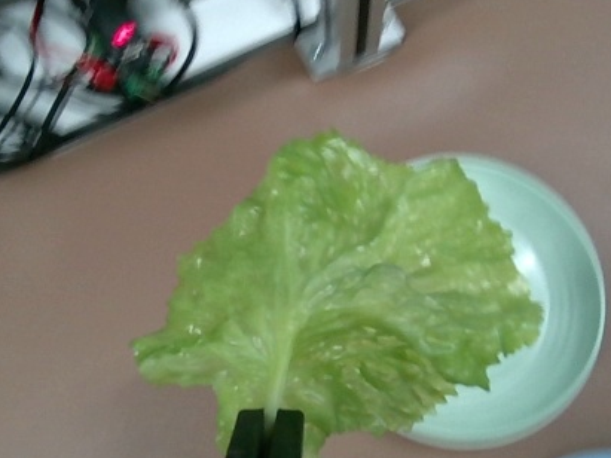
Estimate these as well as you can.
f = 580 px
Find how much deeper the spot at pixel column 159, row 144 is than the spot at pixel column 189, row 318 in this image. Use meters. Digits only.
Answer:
0.29
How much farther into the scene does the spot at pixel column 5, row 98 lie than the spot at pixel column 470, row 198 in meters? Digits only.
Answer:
0.28
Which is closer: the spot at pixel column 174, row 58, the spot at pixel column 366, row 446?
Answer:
spot at pixel column 366, row 446
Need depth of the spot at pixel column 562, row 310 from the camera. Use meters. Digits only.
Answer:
0.40
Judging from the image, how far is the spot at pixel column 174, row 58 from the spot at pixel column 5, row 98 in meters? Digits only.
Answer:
0.14
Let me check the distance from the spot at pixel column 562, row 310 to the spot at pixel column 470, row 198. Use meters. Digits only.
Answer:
0.26
